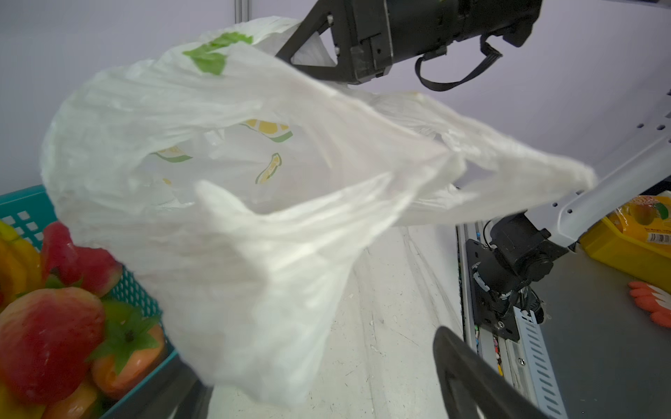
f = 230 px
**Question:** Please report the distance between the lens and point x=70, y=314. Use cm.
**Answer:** about 17.5 cm

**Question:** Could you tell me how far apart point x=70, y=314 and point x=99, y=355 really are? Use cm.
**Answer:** about 3.7 cm

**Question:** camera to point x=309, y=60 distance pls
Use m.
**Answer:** about 0.210 m

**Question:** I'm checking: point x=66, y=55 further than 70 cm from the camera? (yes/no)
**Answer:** no

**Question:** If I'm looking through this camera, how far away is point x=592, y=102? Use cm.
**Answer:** about 51.1 cm

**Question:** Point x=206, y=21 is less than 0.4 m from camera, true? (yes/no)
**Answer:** no

